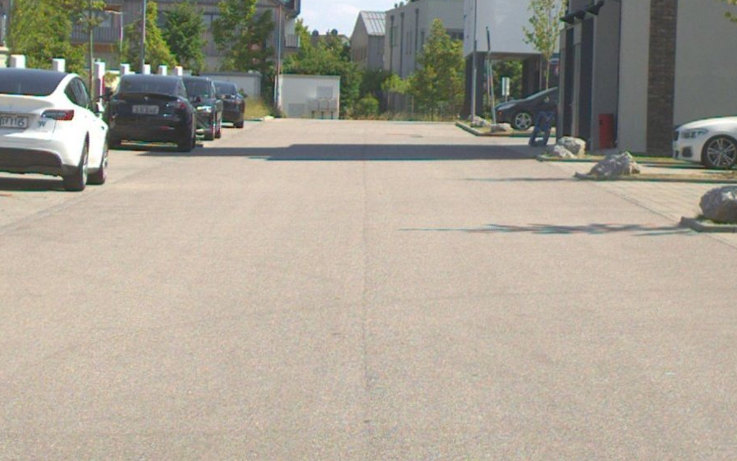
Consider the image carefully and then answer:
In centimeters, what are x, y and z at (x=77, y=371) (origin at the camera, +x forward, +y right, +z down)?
(1458, -150, 72)

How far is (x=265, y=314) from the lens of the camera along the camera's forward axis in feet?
58.7

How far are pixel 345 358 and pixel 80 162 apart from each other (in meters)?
23.1

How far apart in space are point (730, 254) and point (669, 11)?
30778 millimetres

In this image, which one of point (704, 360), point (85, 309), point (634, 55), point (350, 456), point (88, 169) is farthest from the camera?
point (634, 55)

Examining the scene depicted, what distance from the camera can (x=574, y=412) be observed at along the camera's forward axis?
42.1ft

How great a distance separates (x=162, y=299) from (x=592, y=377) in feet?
18.4

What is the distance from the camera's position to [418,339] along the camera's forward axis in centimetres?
1603

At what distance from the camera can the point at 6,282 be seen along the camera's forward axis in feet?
68.3

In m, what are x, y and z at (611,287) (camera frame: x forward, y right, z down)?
(20.19, 1.74, 0.40)

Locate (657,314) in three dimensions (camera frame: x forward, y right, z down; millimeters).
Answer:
(17942, 1842, 531)

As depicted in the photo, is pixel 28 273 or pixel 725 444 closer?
pixel 725 444

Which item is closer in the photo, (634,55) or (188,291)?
(188,291)

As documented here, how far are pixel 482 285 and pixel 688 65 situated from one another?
34.4 metres

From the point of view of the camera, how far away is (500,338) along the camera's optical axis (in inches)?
640

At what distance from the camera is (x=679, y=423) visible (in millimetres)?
12320

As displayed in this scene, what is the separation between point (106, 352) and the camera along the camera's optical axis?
15441 mm

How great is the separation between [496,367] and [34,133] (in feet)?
78.0

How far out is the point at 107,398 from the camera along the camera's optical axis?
13256mm

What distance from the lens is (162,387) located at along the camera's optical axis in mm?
13713

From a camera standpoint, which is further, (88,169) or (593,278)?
(88,169)

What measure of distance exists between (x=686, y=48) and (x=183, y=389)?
4154 centimetres

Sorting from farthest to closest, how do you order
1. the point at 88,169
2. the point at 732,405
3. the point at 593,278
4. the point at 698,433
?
the point at 88,169 → the point at 593,278 → the point at 732,405 → the point at 698,433
